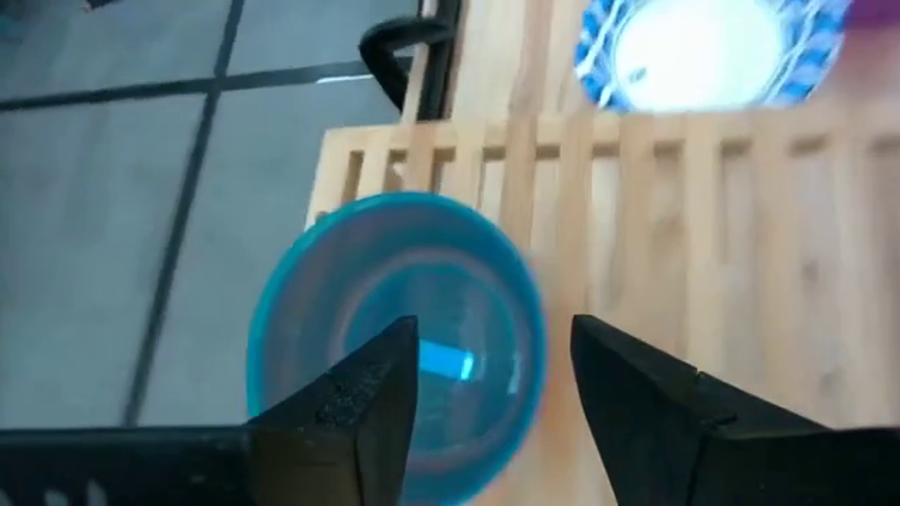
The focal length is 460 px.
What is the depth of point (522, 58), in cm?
43.7
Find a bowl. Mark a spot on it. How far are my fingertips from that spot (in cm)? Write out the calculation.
Where the fingertips would meet: at (496, 337), depth: about 11.0 cm
Bowl: at (404, 255), depth: about 20.8 cm
Forward = object depth - fingertip depth = 20.8 - 11.0 = 9.8 cm
Right of the fingertips: about -3.3 cm
Down from the fingertips: about -2.0 cm
Total distance = sqrt(forward^2 + right^2 + down^2) = sqrt(9.8^2 + (-3.3)^2 + (-2.0)^2) = 10.5 cm
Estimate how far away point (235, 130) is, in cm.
178.8
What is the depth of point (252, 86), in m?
1.84
